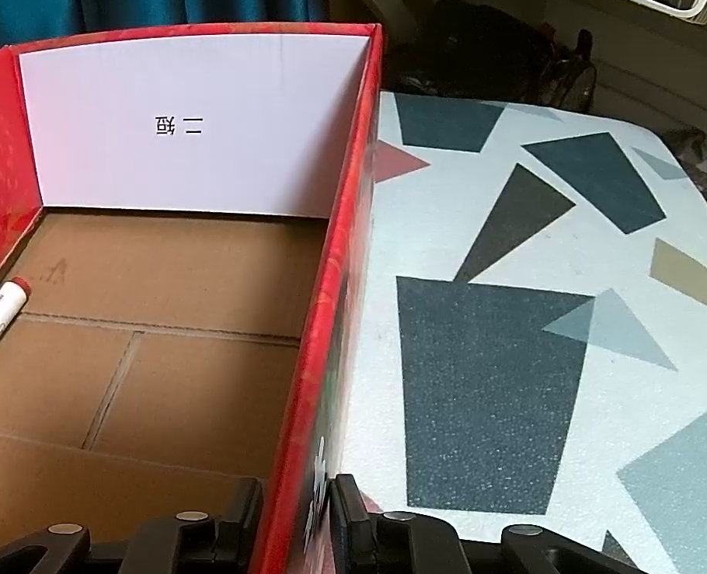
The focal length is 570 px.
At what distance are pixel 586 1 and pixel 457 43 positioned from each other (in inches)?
12.25

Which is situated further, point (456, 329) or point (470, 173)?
point (470, 173)

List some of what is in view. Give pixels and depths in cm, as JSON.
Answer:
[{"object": "patterned table", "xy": [555, 278], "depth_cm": 36.9}]

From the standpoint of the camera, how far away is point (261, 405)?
0.255 metres

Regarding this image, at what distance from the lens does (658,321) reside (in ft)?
1.126

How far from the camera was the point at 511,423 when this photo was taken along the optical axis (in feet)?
0.921

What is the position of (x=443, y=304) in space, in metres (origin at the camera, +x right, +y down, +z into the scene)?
(0.054, 0.010, 0.344)

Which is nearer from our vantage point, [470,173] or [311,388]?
[311,388]

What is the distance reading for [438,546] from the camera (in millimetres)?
85

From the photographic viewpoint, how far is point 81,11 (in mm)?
529

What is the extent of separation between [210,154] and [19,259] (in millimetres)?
140

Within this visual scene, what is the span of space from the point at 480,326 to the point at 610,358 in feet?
0.270

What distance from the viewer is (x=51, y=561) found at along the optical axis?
0.071 m

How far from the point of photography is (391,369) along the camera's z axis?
0.304 metres

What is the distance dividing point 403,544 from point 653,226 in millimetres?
419

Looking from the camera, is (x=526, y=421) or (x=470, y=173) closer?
(x=526, y=421)

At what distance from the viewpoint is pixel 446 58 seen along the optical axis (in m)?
0.872

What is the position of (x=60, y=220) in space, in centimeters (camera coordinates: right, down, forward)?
(-19.4, -4.8, 34.8)
